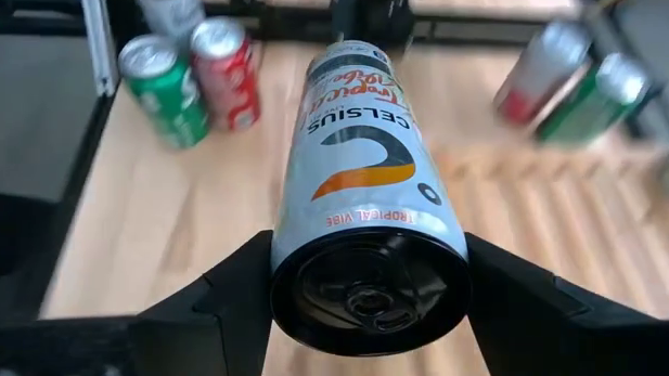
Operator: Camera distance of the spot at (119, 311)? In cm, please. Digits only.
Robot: 35.7
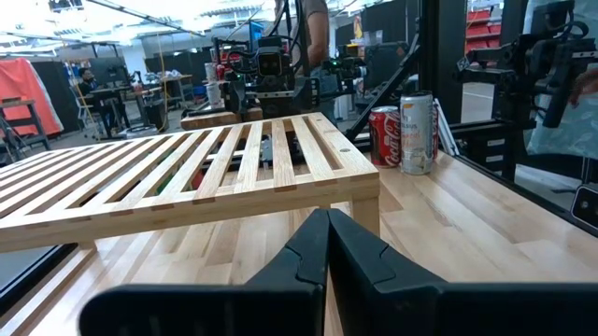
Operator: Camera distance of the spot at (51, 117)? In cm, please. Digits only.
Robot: 480.0
